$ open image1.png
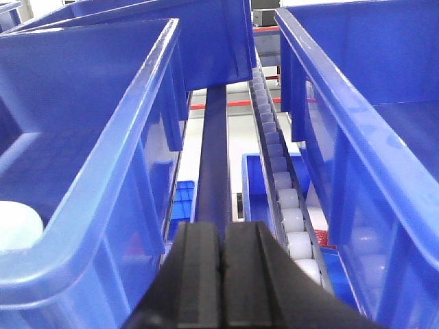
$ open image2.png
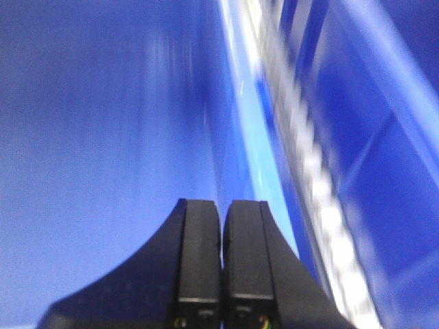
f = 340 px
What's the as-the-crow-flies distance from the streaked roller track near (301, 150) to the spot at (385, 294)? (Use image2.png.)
Close to 0.190 m.
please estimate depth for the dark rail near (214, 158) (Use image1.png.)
I'd estimate 0.472 m.
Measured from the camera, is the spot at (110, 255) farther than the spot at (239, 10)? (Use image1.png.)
no
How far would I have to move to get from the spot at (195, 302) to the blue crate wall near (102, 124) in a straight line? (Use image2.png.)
I'd say 0.367 m.
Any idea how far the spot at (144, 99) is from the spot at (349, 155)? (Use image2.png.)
It comes to 0.257 m.
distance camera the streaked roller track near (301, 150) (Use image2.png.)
It's 0.438 m away.
